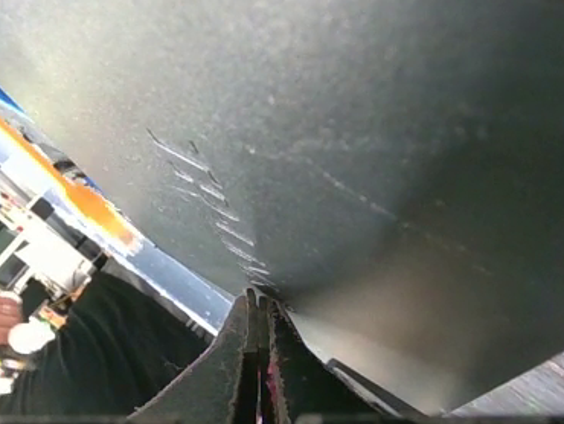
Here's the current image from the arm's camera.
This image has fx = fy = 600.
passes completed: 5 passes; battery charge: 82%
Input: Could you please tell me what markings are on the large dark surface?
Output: A row of short, slanted scratches and some faint scuffs.
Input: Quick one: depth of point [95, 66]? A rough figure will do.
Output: 70 millimetres
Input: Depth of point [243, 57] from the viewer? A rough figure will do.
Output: 50 millimetres
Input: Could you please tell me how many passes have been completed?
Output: 5 passes have been completed.
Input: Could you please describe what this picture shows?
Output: A close view of a dark, scuffed surface with a dark gripper tip at the bottom, an orange and blue strip along the left, and a blurry, cluttered background at the lower left.
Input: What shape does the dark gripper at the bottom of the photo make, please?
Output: It narrows upward to a point, roughly like a triangle.
